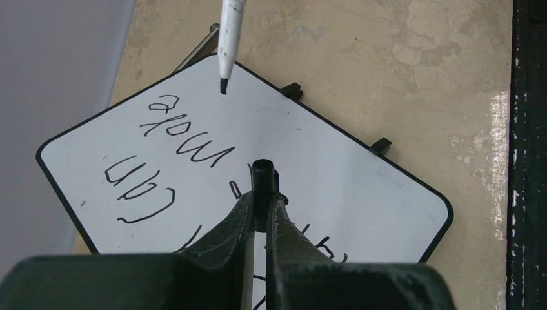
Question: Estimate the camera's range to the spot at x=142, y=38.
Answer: 61 centimeters

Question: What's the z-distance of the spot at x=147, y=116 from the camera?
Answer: 38 centimeters

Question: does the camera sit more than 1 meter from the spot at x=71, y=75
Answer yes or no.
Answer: No

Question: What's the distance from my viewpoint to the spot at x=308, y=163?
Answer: 33 centimeters

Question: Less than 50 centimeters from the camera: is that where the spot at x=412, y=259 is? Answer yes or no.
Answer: Yes

